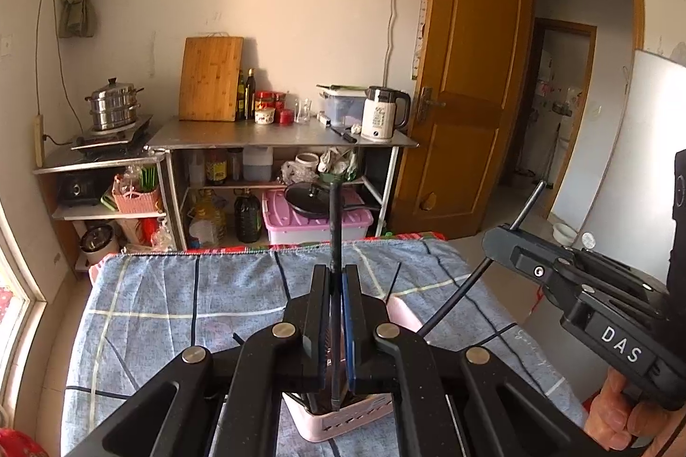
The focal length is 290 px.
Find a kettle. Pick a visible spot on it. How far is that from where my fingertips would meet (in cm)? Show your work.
Where the fingertips would meet: at (336, 273), depth ≈ 13.1 cm
Kettle: at (381, 117), depth ≈ 121.7 cm
Forward = object depth - fingertip depth = 121.7 - 13.1 = 108.6 cm
Right of the fingertips ≈ 19.2 cm
Down from the fingertips ≈ -38.3 cm
Distance = √(forward² + right² + down²) = √(108.6² + 19.2² + (-38.3)²) = 116.7 cm
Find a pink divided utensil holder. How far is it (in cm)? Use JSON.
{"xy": [316, 428], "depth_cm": 23.8}
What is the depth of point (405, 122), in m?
1.269
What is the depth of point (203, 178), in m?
1.407
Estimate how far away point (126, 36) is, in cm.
103.6
